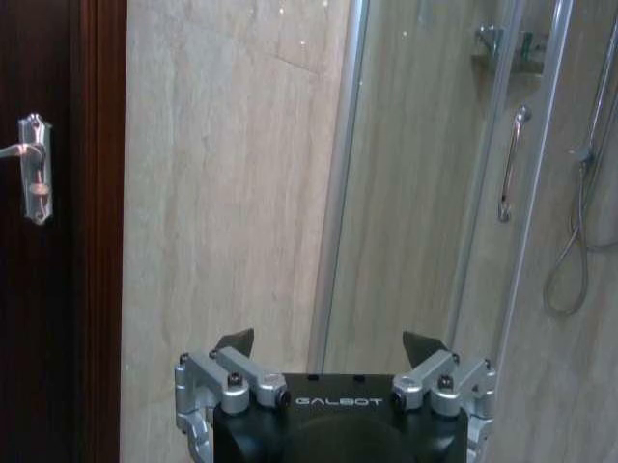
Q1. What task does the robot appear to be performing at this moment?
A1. No specific task is evident, as the gripper is not visibly holding or manipulating anything.

Q2. Estimate how far from the lens the spot at pixel (291, 142) is. Give it in centimetres.
A2. 76.4

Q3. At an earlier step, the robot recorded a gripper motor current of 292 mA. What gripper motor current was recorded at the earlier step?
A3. The recorded gripper motor current was 292 mA.

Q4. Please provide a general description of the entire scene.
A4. The image shows a bathroom with beige, stone-patterned walls and a glass shower enclosure containing a hose. A dark wooden door stands at the left. A black and silver robotic gripper is visible at the bottom of the frame.

Q5. I want to know how far the tiled wall at (222, 193) is from the dark door at (43, 241). Give it in centimetres.
A5. 33.0

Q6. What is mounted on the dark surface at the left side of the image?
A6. A silver lever handle

